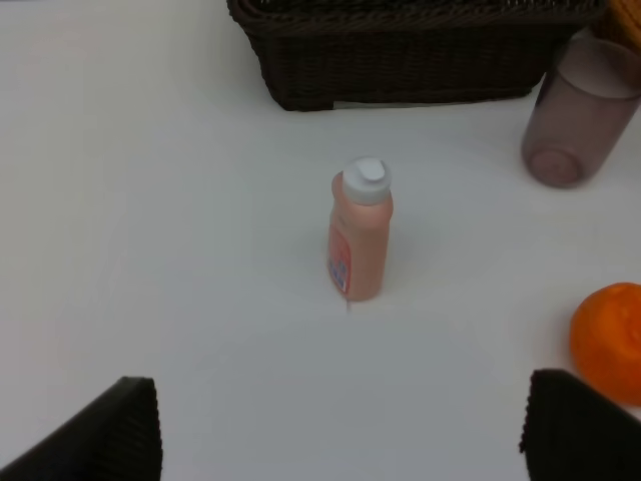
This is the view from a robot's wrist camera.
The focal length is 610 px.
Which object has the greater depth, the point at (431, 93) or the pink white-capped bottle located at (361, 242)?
Of the two, the point at (431, 93) and the pink white-capped bottle located at (361, 242), the farther is the point at (431, 93).
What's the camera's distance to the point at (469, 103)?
In this image, the depth of the point at (469, 103) is roughly 534 millimetres.
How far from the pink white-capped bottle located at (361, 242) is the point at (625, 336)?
Measured in 3D, the distance from the point at (625, 336) to the pink white-capped bottle located at (361, 242) is 156 millimetres.
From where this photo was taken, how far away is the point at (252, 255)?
By my estimate, the point at (252, 255) is 444 millimetres from the camera.
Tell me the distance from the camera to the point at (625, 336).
The point at (625, 336) has a depth from the camera of 343 millimetres.
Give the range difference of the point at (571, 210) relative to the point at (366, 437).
The point at (571, 210) is more remote from the camera than the point at (366, 437) by 100 millimetres.
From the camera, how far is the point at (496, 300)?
The range from the camera to the point at (496, 300) is 424 millimetres.
